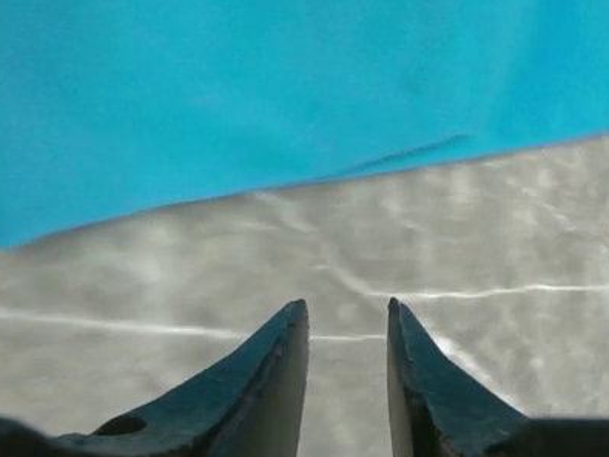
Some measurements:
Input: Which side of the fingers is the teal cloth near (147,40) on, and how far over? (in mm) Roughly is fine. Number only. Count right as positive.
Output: -67
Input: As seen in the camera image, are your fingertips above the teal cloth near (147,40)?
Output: no
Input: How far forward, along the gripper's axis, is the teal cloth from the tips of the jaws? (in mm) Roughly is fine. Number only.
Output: 95
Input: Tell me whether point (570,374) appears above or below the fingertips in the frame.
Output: below
